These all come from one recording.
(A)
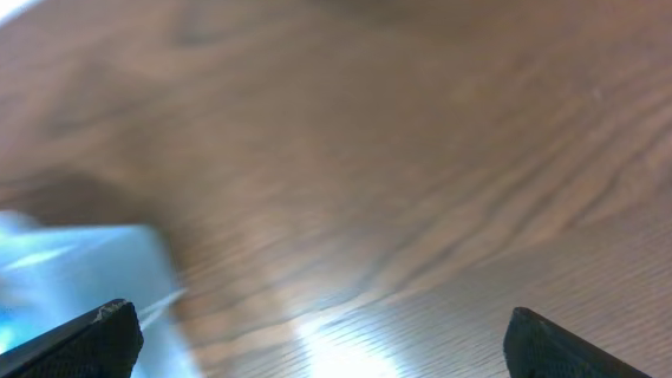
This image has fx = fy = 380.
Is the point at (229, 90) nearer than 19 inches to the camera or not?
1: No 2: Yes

2: Yes

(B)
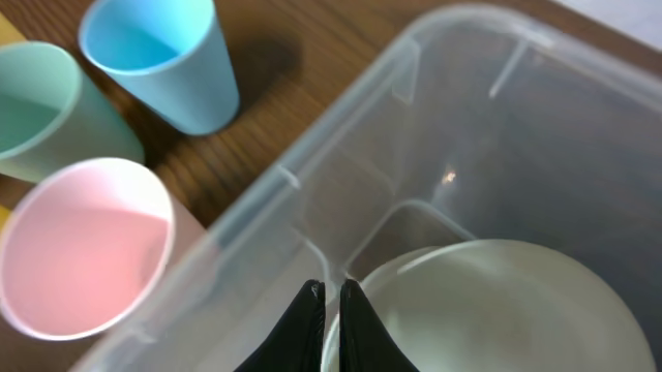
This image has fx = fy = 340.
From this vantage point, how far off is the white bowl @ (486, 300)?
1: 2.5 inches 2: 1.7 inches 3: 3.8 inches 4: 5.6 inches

4: 5.6 inches

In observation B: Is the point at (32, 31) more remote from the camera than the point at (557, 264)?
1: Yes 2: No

1: Yes

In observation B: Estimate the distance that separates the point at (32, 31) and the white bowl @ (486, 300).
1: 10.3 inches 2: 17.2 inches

2: 17.2 inches

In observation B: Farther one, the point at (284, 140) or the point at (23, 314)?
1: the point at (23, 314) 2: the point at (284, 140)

2: the point at (284, 140)

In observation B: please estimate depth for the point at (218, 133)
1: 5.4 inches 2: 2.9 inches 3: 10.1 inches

3: 10.1 inches

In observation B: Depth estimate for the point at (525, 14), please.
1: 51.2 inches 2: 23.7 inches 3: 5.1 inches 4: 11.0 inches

4: 11.0 inches

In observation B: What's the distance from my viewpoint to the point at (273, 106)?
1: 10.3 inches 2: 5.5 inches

1: 10.3 inches

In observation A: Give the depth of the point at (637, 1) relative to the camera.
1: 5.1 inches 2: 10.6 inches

2: 10.6 inches

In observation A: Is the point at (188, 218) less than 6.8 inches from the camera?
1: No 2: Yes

1: No

